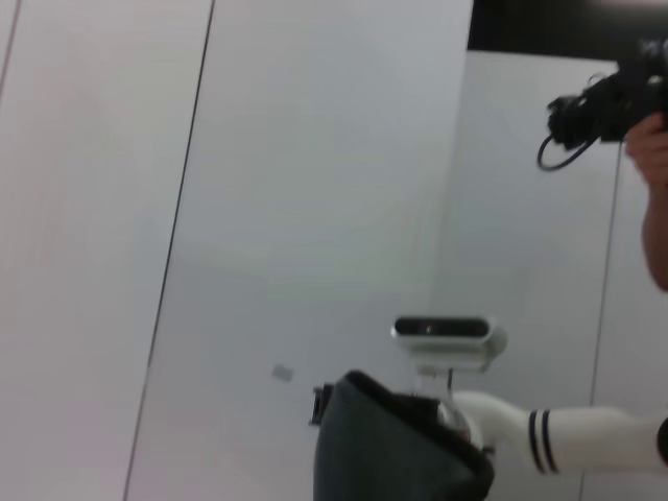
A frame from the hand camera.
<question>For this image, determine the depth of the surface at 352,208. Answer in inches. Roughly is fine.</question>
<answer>About 34 inches.</answer>
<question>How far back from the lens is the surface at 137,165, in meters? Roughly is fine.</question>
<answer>About 0.86 meters.</answer>
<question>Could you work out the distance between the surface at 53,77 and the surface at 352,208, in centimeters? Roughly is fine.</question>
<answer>About 43 centimeters.</answer>
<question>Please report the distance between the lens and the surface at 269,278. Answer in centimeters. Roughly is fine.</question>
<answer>About 87 centimeters.</answer>
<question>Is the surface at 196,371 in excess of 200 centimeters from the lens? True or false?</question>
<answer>False.</answer>
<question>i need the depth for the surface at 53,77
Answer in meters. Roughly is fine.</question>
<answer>About 0.85 meters.</answer>
